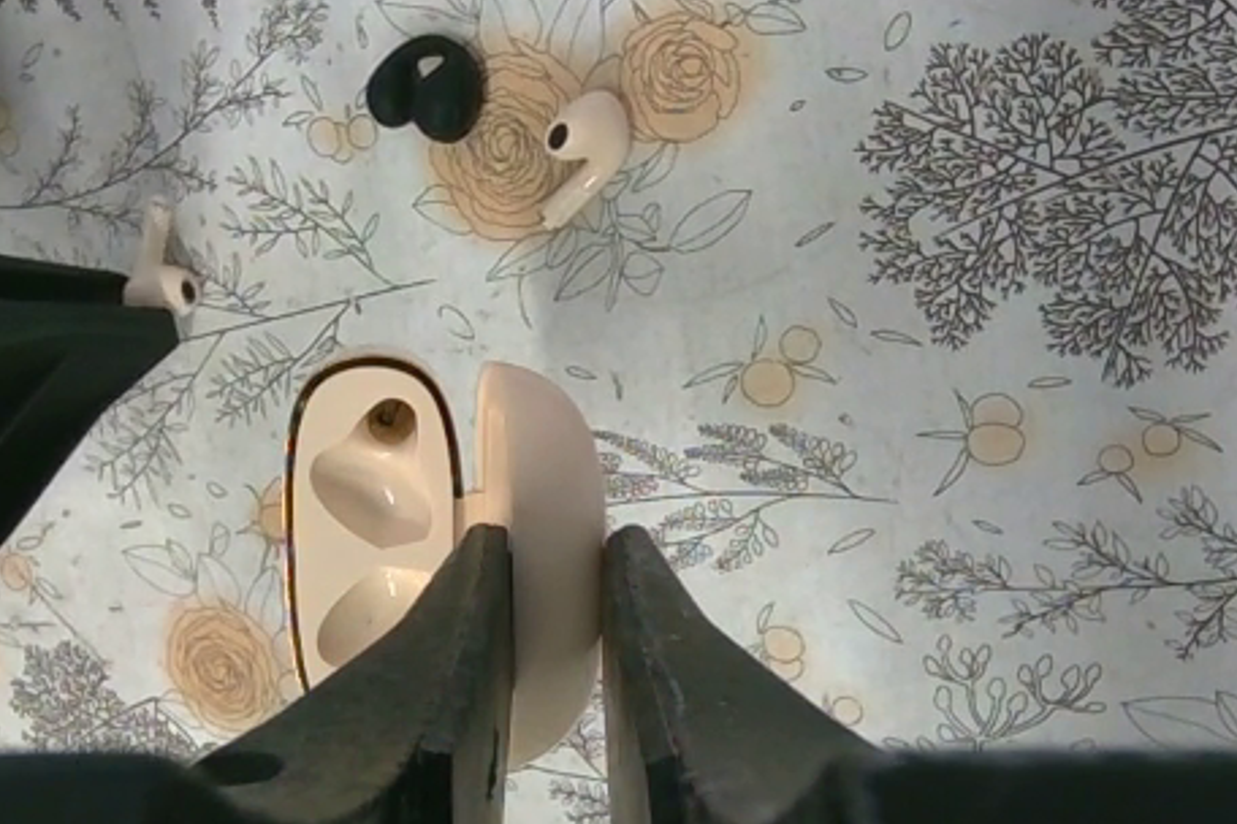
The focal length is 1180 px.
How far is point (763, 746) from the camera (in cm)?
7.9
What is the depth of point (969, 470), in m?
0.24
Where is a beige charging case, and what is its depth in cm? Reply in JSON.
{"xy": [381, 510], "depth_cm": 15.5}
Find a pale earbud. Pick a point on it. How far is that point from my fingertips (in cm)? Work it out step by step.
Where the fingertips would meet: at (558, 553), depth ≈ 14.9 cm
Pale earbud: at (590, 136), depth ≈ 24.1 cm
Ahead = object depth − fingertip depth = 24.1 − 14.9 = 9.2 cm
Right of the fingertips ≈ 0.6 cm
Down from the fingertips ≈ -7.4 cm
Distance = √(ahead² + right² + down²) = √(9.2² + 0.6² + (-7.4)²) = 11.8 cm
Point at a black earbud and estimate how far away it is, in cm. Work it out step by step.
Location: (429, 85)
Opposite edges: (416, 126), (442, 35)
Apparent span = √((442 − 416)² + (126 − 35)²) = 95 px
True span ≈ 2.1 cm
Depth = focal length × true span ÷ apparent span = 1180 × 2.1 ÷ 95 = 26.1 cm
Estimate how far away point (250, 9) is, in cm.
27.9
